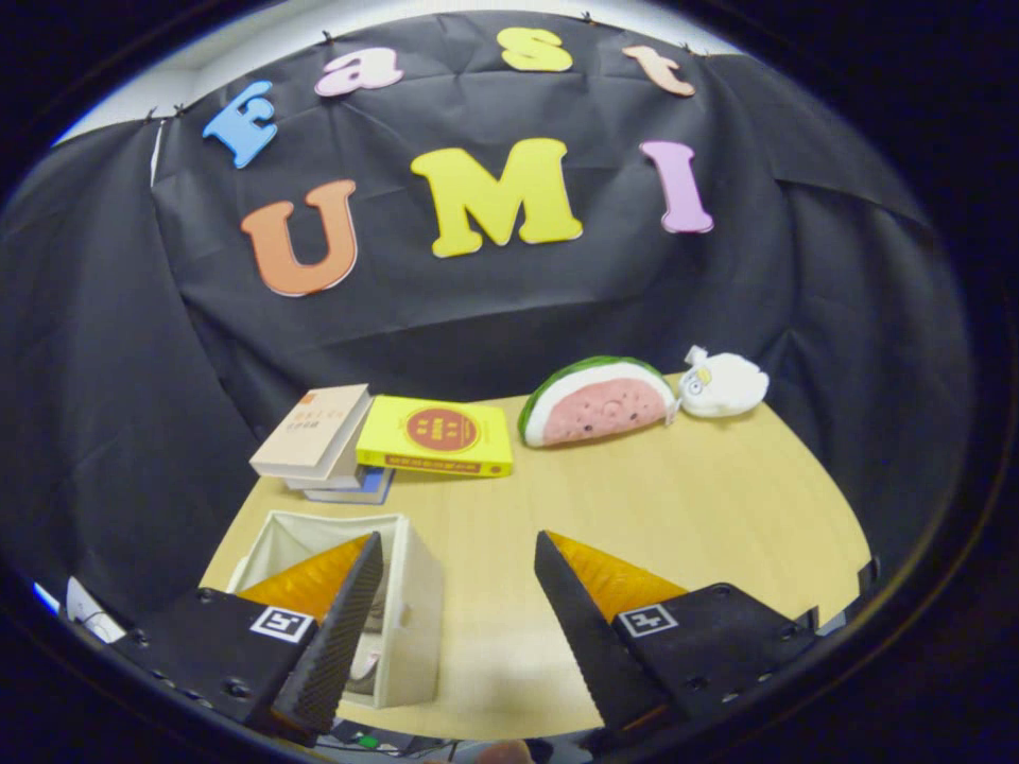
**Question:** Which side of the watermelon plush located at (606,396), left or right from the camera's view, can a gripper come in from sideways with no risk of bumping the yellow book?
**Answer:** right

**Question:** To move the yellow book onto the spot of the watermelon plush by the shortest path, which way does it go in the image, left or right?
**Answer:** right

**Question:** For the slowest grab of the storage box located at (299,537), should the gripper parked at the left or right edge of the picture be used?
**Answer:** right

